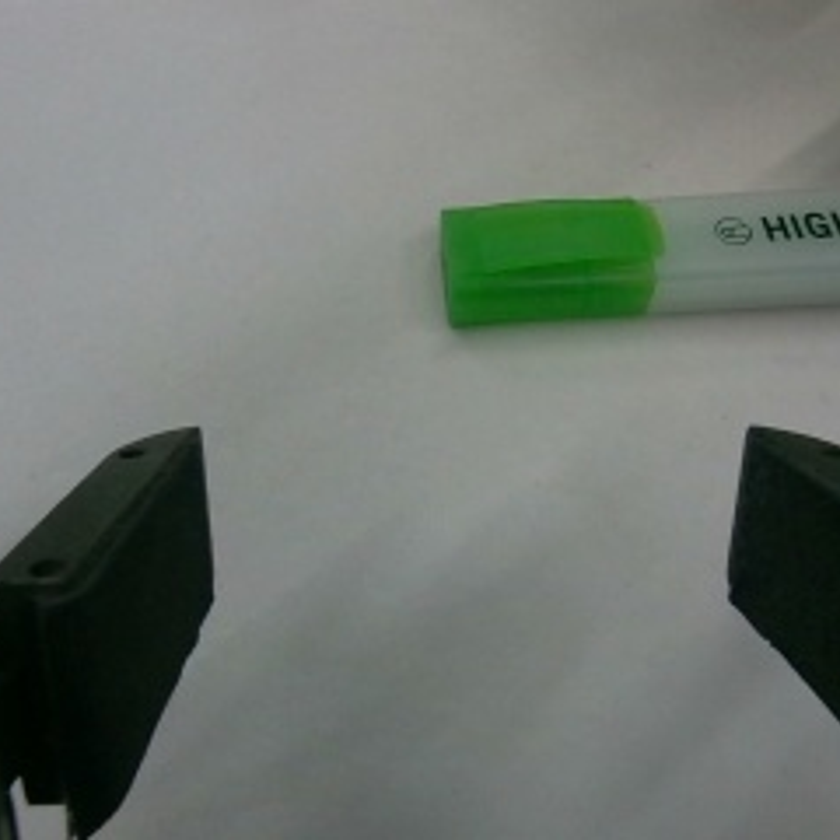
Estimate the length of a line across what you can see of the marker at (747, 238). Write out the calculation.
Physical span ≈ 2.4 cm
Edge pixels: (745, 193), (751, 305)
Span in the image = √((751 - 745)² + (305 - 193)²) = 112 px
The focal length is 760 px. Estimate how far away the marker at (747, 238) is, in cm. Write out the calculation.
Distance = focal length · physical span / span in the image = 760 · 2.4 / 112 = 16.3 cm
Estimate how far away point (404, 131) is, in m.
0.189
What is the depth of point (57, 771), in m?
0.069
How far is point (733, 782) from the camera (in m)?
0.120
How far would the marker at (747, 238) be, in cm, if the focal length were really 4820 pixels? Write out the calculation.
Distance = focal length · physical span / span in the image = 4820 · 2.4 / 112 = 103.3 cm
